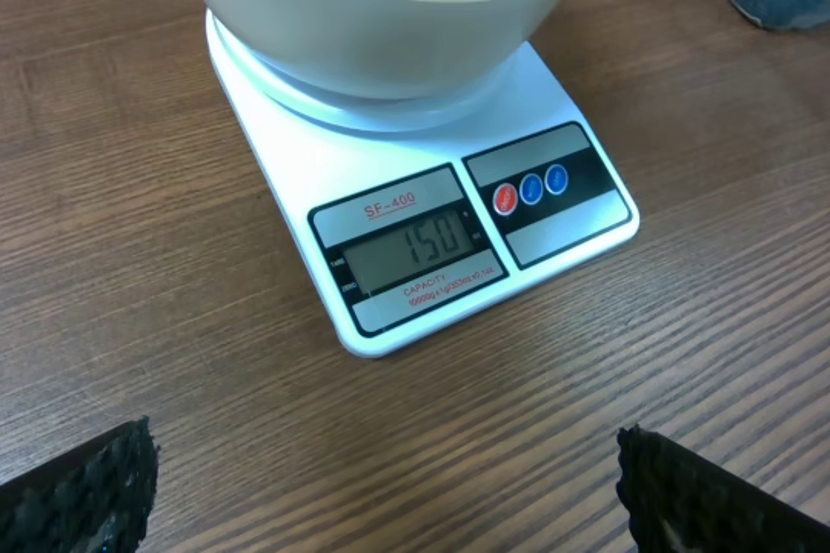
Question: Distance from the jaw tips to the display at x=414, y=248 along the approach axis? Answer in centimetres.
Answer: Roughly 11.5 centimetres ahead of the tips.

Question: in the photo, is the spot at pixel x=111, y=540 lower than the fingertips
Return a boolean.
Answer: True.

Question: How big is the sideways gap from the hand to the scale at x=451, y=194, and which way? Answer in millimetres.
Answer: I'd say 22 millimetres right.

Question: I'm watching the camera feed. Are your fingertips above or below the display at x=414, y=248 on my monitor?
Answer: In the camera image, the fingertips are below the display at x=414, y=248.

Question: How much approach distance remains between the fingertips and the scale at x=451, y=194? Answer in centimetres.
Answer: Approximately 13.5 centimetres.

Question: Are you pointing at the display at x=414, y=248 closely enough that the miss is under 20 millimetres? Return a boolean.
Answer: true

